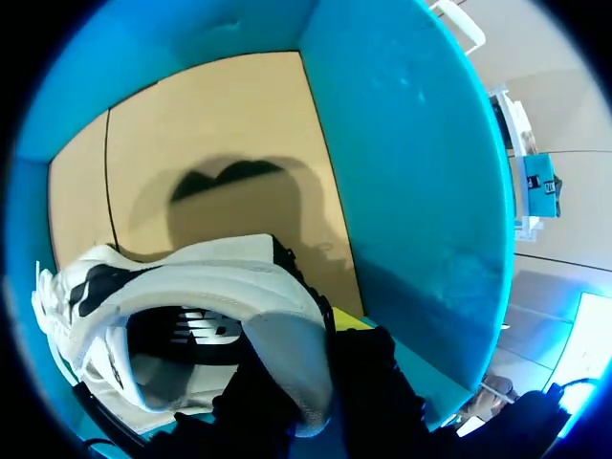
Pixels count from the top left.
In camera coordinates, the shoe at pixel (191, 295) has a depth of 6.7 centimeters.
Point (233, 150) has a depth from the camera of 13.8 centimeters.
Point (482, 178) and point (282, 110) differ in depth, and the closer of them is point (482, 178).
